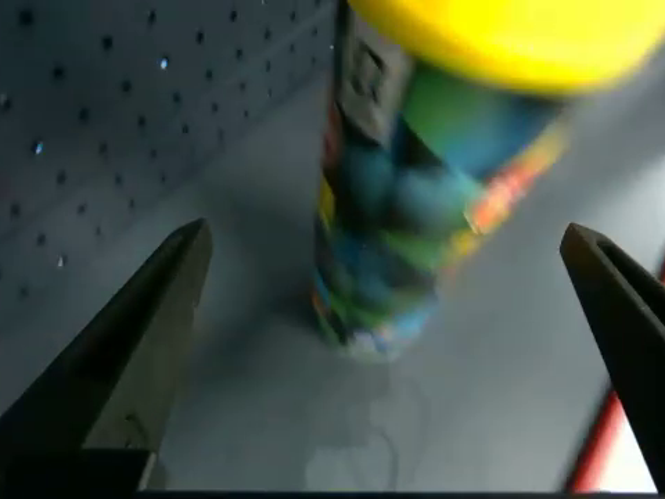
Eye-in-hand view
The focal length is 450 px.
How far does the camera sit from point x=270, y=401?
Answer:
0.246 metres
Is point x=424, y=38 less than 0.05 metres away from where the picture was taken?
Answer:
No
